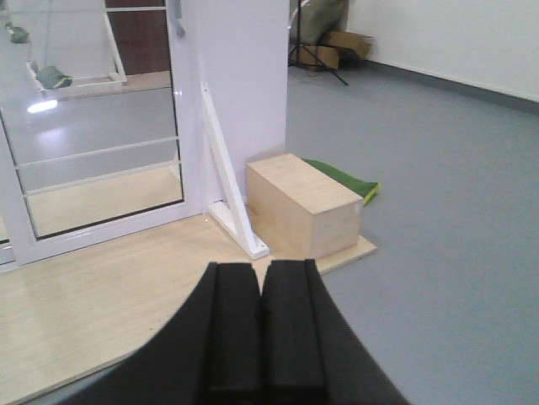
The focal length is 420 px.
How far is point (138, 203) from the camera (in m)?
1.677
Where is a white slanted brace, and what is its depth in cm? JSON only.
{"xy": [229, 190], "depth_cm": 158.2}
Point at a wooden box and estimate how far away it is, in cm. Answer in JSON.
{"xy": [303, 207], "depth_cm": 149.5}
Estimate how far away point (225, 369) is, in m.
0.091
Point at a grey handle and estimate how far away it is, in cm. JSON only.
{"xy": [178, 21], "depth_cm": 144.9}
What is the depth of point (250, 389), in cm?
8.7
